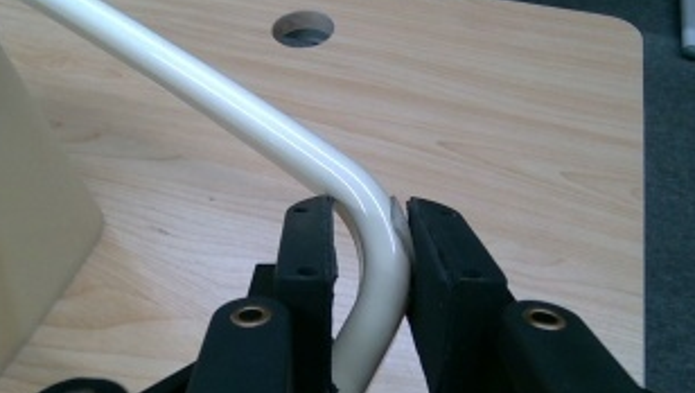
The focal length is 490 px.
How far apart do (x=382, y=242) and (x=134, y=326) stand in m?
0.20

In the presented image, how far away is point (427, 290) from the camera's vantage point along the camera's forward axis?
84 mm

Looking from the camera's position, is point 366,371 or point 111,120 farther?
point 111,120

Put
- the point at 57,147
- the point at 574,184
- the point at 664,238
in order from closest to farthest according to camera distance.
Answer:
the point at 57,147 → the point at 574,184 → the point at 664,238

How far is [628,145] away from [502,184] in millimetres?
89

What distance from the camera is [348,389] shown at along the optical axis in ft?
0.29

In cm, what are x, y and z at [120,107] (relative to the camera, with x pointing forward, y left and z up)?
(34.2, 16.1, 6.3)

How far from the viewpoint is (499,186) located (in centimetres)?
29.6

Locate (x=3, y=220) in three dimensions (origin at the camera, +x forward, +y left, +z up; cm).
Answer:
(20.9, 15.2, -1.0)

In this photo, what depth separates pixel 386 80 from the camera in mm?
354

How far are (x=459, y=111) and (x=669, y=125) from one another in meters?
1.13

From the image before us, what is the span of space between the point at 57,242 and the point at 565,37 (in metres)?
0.37

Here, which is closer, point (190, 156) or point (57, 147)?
point (57, 147)

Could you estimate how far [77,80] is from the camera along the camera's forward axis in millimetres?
361

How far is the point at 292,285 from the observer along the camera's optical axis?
0.240 feet

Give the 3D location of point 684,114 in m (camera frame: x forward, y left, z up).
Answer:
(1.236, -0.826, 0.202)

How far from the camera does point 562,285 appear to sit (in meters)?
0.26

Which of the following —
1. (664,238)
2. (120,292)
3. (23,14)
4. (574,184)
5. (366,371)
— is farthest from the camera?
(664,238)

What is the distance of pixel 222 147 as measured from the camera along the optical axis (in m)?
0.32

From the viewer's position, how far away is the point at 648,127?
1.21 meters

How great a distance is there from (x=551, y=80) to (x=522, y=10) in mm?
86

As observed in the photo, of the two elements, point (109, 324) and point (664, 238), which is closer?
point (109, 324)

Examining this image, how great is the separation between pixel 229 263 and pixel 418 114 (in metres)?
0.16
